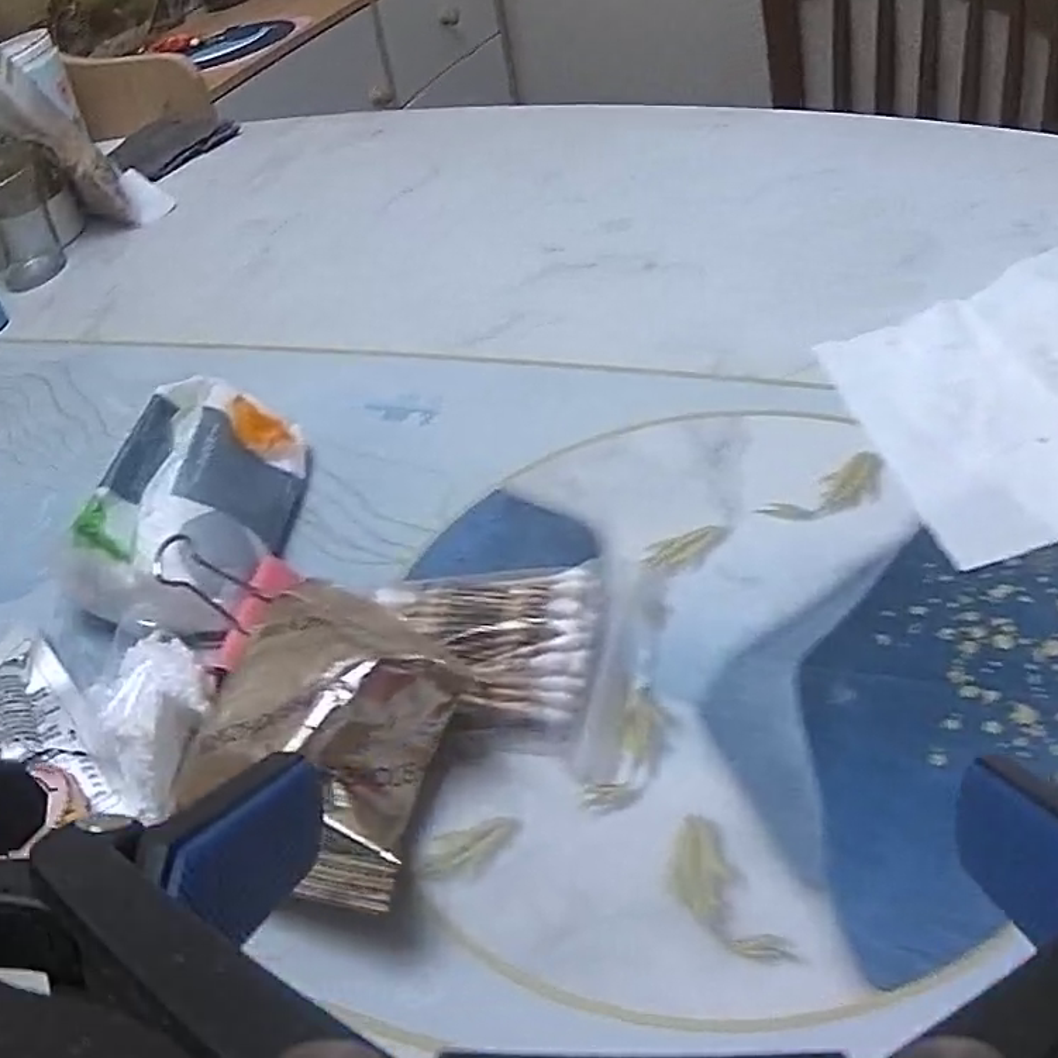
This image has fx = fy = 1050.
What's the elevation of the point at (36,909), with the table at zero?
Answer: 189 millimeters
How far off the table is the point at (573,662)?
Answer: 16 millimeters
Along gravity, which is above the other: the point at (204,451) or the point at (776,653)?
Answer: The point at (204,451)
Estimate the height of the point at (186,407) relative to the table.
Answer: 51 millimeters
